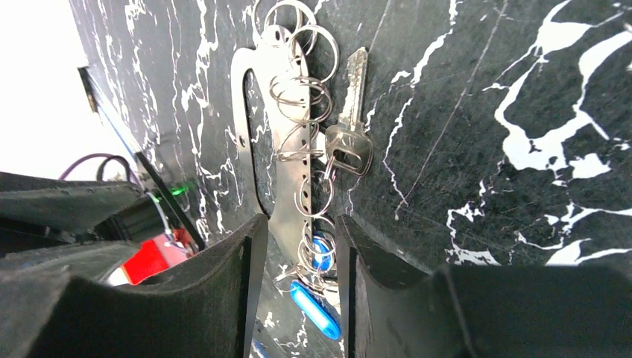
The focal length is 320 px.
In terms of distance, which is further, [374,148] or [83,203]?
[83,203]

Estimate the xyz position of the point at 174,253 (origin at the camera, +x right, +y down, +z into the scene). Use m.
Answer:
(-0.261, 0.129, 0.589)

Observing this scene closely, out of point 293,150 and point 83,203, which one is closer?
point 293,150

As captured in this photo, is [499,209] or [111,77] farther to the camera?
[111,77]

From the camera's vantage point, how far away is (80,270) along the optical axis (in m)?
0.184

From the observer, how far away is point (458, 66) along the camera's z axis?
0.097 meters

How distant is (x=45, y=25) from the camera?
47.6cm

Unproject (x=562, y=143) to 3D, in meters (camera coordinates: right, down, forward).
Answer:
(0.065, -0.010, 0.085)

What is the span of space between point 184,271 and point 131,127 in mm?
459

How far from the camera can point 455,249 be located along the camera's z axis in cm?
12.3

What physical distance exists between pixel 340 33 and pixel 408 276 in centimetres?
9.5

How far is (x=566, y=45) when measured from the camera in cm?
7.7

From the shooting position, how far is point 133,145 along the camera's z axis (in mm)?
500

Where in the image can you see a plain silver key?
(350,112)

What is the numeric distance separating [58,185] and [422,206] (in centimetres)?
20.9

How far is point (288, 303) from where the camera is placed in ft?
0.878

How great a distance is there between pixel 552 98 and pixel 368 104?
0.061 metres

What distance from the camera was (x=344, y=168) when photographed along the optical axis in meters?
0.144
